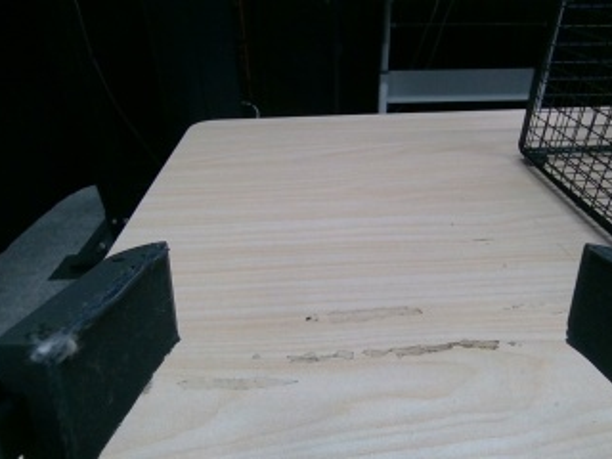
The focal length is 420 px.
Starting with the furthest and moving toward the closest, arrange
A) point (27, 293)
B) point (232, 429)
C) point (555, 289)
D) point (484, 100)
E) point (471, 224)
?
1. point (484, 100)
2. point (27, 293)
3. point (471, 224)
4. point (555, 289)
5. point (232, 429)

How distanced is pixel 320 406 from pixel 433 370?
51 mm

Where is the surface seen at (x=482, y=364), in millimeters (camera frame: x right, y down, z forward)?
(77, 59, 175)

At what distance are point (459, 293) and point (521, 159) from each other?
19.5 cm

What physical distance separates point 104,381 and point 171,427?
0.11 metres

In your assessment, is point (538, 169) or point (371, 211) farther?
point (538, 169)

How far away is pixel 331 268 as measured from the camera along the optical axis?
23.9 centimetres

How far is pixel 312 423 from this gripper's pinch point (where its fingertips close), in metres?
0.08

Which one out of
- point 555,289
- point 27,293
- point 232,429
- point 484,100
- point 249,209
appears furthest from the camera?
point 484,100

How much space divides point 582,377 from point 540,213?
5.51 inches

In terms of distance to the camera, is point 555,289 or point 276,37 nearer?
point 555,289

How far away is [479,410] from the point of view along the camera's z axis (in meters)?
0.16

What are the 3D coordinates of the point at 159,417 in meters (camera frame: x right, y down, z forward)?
(-0.057, 0.074, 0.165)

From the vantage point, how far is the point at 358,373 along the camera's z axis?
0.576 feet

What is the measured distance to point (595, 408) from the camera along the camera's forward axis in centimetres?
15.3

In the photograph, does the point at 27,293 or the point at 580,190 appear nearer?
the point at 580,190

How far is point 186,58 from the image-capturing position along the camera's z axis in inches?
51.67

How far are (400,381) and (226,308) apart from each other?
95 millimetres

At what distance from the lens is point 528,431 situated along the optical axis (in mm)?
147

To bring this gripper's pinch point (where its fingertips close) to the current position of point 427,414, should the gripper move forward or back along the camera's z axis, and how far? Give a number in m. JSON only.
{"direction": "forward", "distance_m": 0.044}

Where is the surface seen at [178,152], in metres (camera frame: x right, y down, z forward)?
(-0.121, -0.074, 0.407)

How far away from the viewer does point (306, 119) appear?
45.6 centimetres

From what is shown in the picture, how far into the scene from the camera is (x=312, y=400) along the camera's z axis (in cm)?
16.7

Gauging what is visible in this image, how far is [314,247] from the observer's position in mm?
258

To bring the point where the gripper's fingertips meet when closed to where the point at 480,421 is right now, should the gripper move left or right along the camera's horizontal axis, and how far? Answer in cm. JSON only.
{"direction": "right", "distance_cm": 4.9}

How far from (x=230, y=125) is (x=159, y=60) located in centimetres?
98.1

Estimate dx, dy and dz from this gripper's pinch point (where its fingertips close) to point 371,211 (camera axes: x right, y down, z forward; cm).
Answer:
(2.9, -2.0, 17.7)
